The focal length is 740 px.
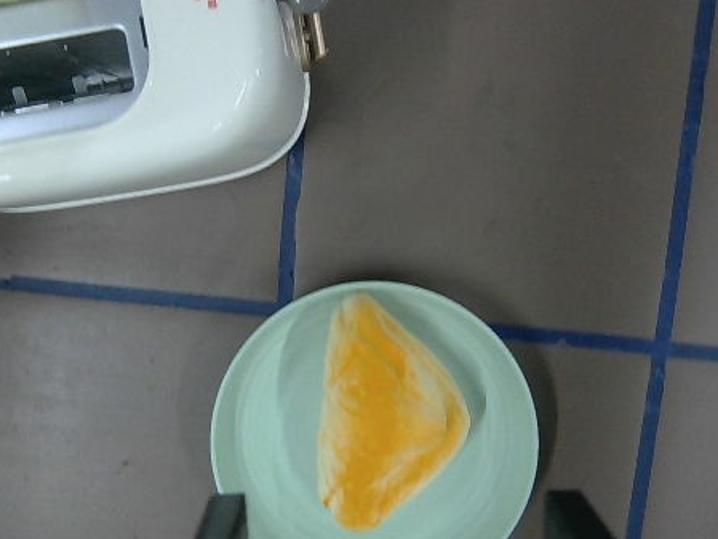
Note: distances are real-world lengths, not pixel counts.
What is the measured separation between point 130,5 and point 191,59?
0.109 feet

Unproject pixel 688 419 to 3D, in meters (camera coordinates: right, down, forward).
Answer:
(0.207, 0.094, 0.473)

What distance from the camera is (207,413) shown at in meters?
0.475

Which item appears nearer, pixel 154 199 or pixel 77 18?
pixel 77 18

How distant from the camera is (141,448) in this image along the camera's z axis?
478mm

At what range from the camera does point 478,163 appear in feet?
1.496

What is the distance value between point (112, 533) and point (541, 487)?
0.915 ft

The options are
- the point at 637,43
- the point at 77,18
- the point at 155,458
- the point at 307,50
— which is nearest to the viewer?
the point at 77,18

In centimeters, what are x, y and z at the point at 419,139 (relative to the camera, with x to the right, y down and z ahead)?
(3.7, -7.9, 45.5)

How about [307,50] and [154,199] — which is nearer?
[307,50]

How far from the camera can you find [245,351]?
0.444 m

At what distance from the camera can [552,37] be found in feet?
1.469

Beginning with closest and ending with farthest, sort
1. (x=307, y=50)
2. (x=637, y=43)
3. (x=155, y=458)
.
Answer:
(x=307, y=50) → (x=637, y=43) → (x=155, y=458)

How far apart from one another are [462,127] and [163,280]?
209 millimetres

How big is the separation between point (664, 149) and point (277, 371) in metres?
0.273

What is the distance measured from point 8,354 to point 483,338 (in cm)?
30.0

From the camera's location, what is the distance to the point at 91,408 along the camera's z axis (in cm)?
47.5

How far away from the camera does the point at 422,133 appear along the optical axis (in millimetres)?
454

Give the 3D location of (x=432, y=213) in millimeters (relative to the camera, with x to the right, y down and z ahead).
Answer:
(45, -35, 460)

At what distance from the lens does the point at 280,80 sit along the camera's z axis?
321 millimetres

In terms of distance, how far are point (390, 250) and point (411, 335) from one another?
54mm

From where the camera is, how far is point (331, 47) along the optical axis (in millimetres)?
449

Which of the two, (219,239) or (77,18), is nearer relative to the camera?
(77,18)
